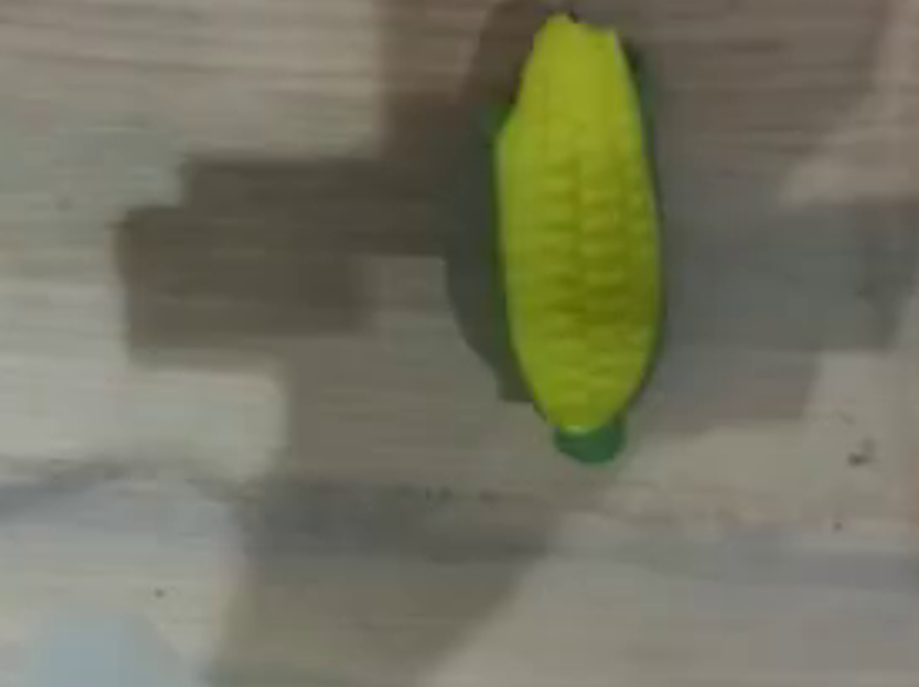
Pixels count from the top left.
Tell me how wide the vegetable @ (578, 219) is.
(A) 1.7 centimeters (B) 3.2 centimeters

(B) 3.2 centimeters

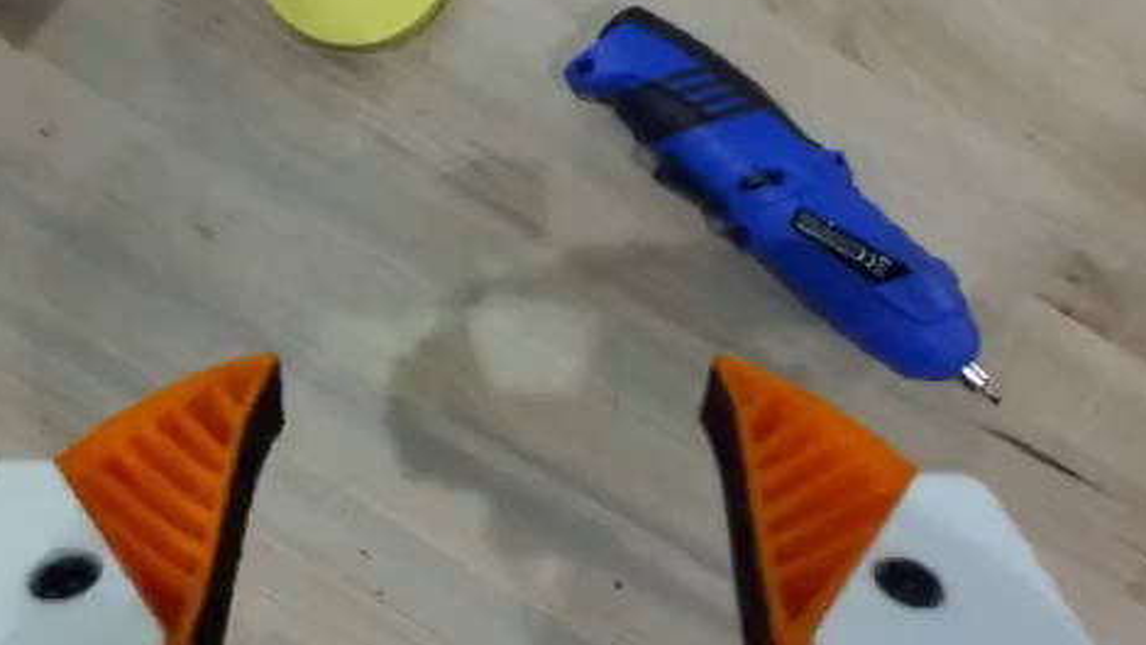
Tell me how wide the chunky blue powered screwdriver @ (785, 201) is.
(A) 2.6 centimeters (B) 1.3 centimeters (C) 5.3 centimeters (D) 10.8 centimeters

(C) 5.3 centimeters

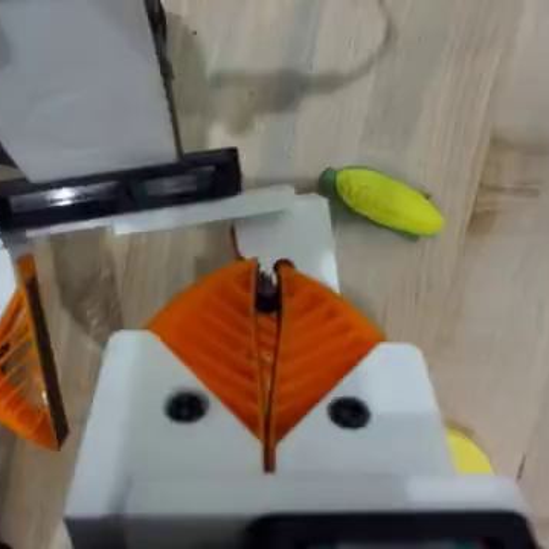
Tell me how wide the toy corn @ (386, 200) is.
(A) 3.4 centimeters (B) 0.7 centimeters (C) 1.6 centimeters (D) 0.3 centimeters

(A) 3.4 centimeters

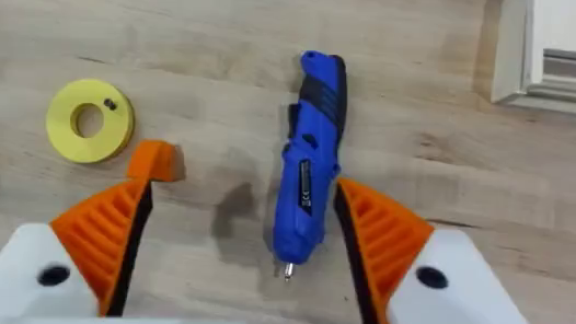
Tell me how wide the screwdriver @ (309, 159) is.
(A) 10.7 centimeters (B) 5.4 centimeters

(B) 5.4 centimeters

